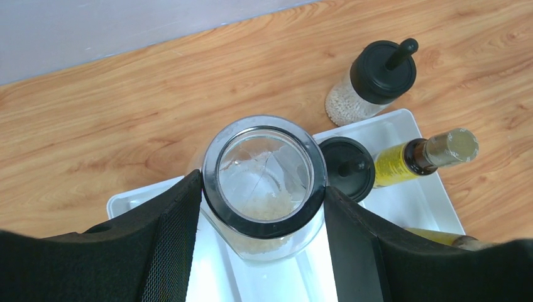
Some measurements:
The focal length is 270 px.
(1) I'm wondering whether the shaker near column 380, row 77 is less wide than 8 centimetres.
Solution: Yes.
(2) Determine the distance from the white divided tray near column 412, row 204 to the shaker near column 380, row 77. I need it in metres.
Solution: Estimated: 0.186 metres.
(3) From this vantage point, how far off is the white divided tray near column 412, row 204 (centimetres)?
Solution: I'd say 35.7 centimetres.
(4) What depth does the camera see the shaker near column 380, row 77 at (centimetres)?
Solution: 26.7 centimetres, roughly.
